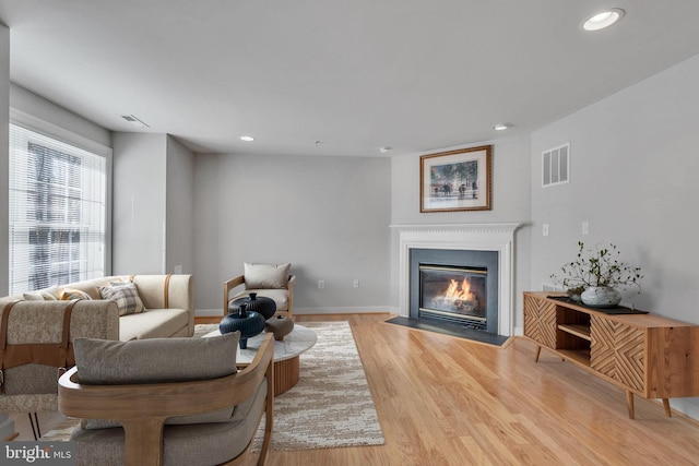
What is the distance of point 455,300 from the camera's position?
448 cm

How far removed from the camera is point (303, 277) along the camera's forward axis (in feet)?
16.2

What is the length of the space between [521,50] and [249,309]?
8.90 feet

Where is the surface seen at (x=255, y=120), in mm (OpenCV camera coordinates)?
(-977, -1164, 3443)

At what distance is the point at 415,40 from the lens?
78.6 inches

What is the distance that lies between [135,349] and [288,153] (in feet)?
13.0

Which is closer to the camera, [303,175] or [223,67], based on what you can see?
[223,67]

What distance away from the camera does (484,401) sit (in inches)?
94.8

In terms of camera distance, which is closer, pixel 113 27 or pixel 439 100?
pixel 113 27

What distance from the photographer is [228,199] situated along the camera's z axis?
4.84 m

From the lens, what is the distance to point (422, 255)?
471cm

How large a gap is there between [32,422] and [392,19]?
3.03m

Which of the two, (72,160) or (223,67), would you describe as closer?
(223,67)

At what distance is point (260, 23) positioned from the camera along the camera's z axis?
72.6 inches

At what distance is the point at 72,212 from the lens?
3.29 meters

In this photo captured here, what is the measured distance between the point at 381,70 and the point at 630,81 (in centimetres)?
191

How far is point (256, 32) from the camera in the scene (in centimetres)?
192

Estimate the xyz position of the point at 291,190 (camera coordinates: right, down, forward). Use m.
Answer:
(-0.87, -0.63, 4.94)

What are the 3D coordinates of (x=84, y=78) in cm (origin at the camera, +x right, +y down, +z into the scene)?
(-201, -118, 252)

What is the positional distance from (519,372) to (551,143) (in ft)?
7.74

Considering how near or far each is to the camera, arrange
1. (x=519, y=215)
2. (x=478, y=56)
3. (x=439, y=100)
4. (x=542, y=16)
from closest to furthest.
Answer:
(x=542, y=16) → (x=478, y=56) → (x=439, y=100) → (x=519, y=215)

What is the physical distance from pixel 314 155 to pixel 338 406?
11.7 feet

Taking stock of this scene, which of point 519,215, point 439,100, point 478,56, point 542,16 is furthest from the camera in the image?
point 519,215
